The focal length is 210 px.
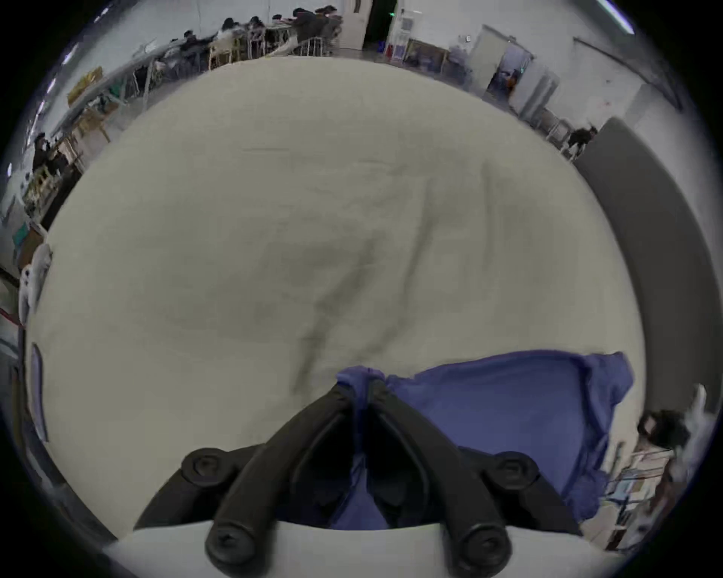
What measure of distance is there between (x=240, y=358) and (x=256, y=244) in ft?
0.300

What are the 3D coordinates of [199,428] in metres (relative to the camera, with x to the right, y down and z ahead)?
(-0.116, 0.099, 0.103)

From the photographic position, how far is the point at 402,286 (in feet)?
0.562

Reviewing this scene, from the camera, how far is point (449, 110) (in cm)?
37.8

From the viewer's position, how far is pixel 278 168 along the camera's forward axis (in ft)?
0.653

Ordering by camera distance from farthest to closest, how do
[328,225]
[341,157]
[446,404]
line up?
[341,157], [328,225], [446,404]

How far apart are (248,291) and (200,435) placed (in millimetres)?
117

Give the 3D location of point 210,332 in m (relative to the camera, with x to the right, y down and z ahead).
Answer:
(-0.111, 0.031, 0.130)

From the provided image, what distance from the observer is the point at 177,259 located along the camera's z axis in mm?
143

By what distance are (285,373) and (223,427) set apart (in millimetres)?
64

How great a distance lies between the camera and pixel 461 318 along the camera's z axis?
172mm

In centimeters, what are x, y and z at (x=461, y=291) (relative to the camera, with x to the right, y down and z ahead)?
(9.0, 0.1, 18.1)

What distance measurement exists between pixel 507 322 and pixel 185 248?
314 mm

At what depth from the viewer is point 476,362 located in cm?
16.4

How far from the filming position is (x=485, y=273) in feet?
0.640

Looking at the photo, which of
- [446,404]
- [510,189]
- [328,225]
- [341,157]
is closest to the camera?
[446,404]

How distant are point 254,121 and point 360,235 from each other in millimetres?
274

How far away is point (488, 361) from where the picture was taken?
166mm

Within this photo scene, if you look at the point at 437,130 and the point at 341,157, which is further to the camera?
the point at 437,130

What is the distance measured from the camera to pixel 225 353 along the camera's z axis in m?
0.128

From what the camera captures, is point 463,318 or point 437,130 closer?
point 463,318

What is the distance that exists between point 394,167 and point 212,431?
1.020 feet
